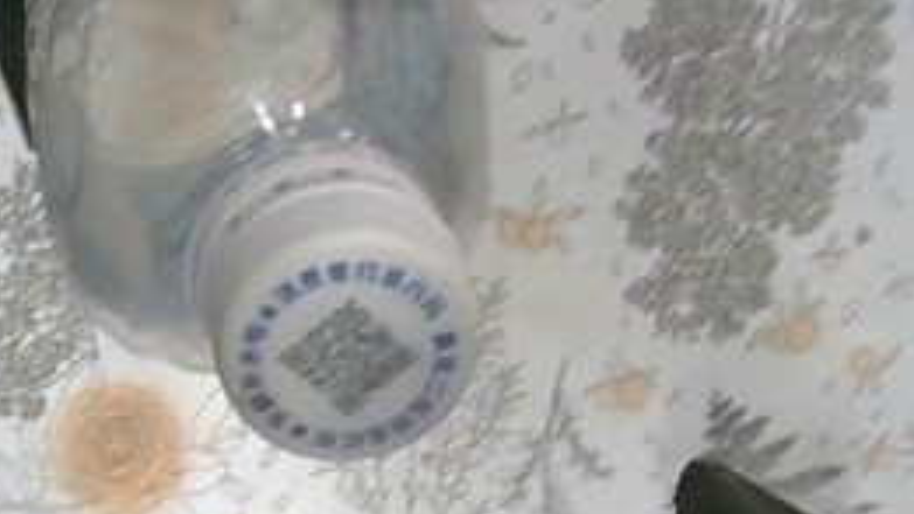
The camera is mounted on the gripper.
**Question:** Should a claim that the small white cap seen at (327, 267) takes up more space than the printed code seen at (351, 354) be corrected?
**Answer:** No.

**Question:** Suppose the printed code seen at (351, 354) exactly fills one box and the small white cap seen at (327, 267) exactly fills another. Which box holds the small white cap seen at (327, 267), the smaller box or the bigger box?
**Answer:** The bigger box.

